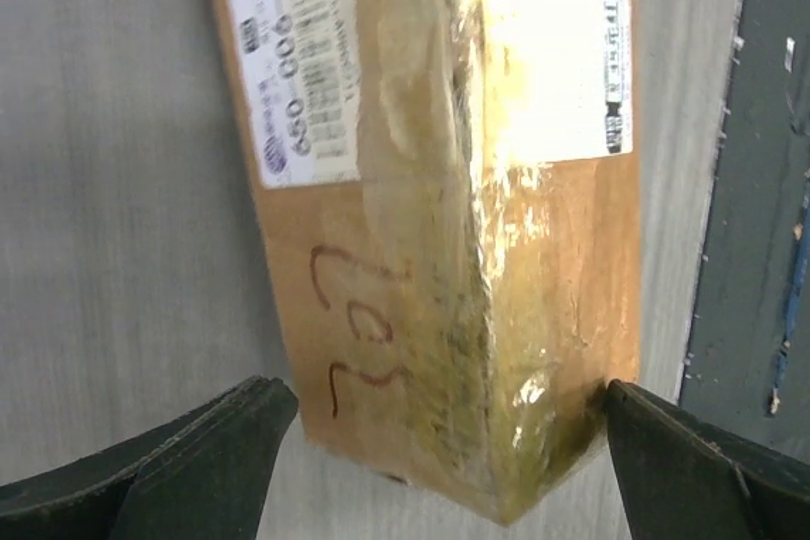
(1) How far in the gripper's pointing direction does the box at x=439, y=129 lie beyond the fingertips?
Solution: Around 1.3 cm forward.
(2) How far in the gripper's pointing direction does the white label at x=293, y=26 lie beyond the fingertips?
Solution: Around 4.5 cm forward.
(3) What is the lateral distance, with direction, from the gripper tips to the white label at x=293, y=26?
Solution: 3.1 cm to the left to line up with the white label at x=293, y=26.
